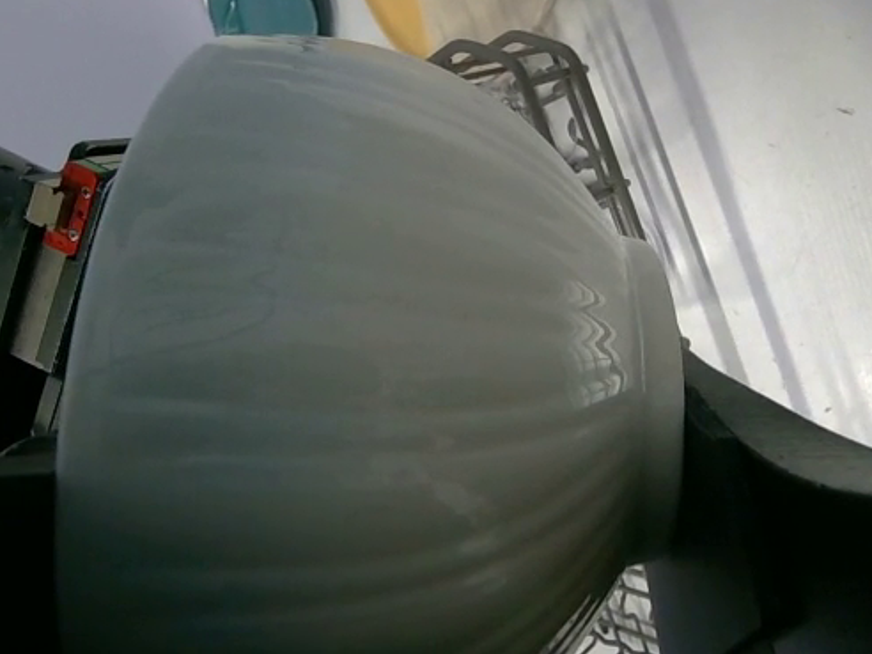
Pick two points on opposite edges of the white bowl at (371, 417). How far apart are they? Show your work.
Actual size ~ 7.2 cm
Edge pixels: (71, 348), (679, 348)
Apparent size = 679 - 71 = 608 px
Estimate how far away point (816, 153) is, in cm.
30.4
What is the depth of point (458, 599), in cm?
6.9
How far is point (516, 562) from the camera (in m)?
0.07
